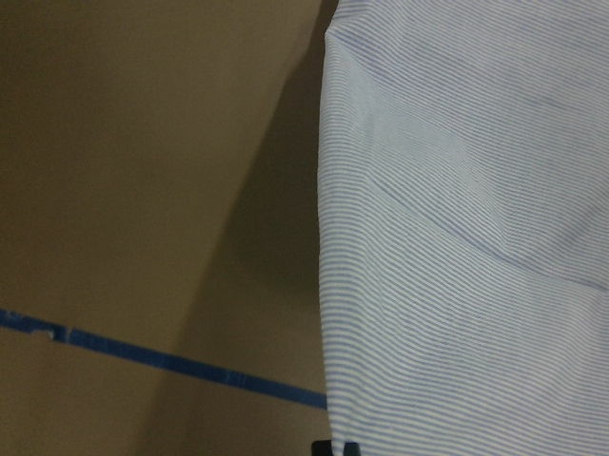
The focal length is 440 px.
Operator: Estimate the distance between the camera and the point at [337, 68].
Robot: 26 cm.
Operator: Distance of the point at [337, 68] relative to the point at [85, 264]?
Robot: 19 cm.
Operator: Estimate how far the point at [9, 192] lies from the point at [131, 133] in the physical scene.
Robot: 8 cm.
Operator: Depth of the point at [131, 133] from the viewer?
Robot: 27 cm.
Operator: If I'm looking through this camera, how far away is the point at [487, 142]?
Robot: 29 cm.
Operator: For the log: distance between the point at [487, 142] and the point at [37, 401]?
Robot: 32 cm.
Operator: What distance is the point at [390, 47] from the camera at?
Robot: 28 cm.
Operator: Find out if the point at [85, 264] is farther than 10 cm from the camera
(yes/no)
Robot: Yes.
